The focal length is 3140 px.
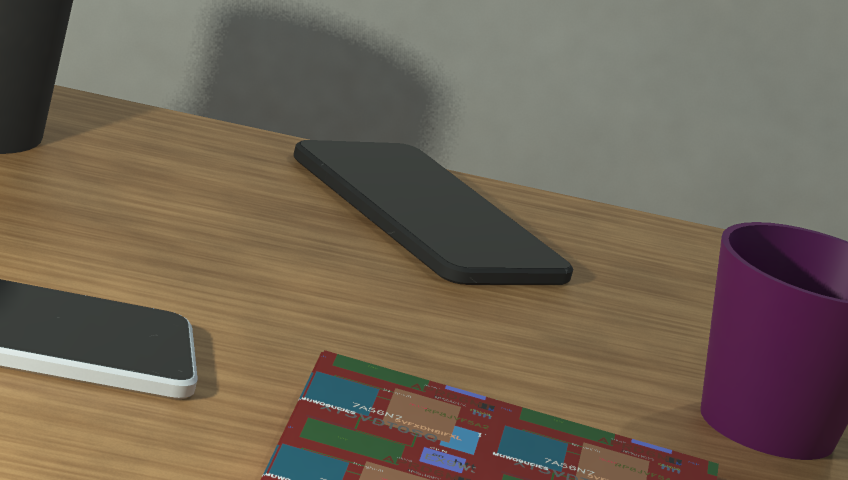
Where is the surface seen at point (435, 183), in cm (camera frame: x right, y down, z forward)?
(0.5, -2.7, 148.0)

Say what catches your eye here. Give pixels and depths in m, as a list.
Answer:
- phone (433,213): 1.440 m

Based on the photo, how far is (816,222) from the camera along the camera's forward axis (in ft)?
6.16

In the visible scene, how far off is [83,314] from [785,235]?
0.30 meters

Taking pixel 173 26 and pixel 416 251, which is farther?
pixel 173 26

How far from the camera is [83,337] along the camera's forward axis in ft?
3.95

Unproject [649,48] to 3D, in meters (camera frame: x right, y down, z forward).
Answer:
(0.131, -0.112, 1.829)

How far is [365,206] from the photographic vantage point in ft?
4.71

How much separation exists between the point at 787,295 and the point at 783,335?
0.71 inches

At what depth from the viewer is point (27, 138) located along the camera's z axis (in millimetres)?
1403

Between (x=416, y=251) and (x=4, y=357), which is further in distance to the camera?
(x=416, y=251)

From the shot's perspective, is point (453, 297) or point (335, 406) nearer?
point (335, 406)

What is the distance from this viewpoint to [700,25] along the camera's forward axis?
5.992ft

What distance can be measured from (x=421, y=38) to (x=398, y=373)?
24.01 inches

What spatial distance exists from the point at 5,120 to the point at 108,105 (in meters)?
0.11

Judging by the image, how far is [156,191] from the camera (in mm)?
1399

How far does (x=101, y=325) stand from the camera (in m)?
1.22

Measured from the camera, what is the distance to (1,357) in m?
1.18
